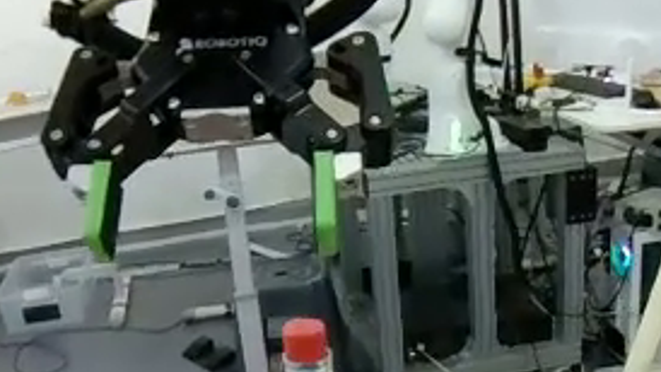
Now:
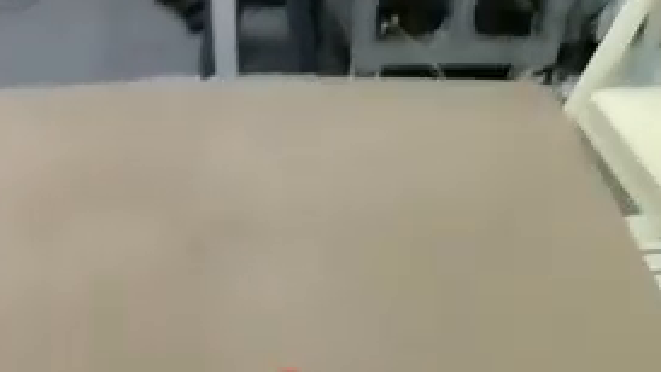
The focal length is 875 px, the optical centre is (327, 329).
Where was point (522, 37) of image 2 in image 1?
[544, 341]
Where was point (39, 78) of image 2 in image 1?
out of view
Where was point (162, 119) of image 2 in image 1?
out of view
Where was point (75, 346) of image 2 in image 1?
out of view
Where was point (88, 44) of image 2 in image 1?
out of view
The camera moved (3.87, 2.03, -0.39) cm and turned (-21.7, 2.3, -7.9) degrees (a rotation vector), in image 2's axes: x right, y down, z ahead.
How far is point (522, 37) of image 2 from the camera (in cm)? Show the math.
In image 1: (544, 341)
Lens distortion: too large to triangulate
Estimated depth ≈ 239.5 cm
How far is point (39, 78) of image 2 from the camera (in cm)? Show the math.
In image 1: out of view, so can't triangulate
Estimated depth ≈ 248.1 cm
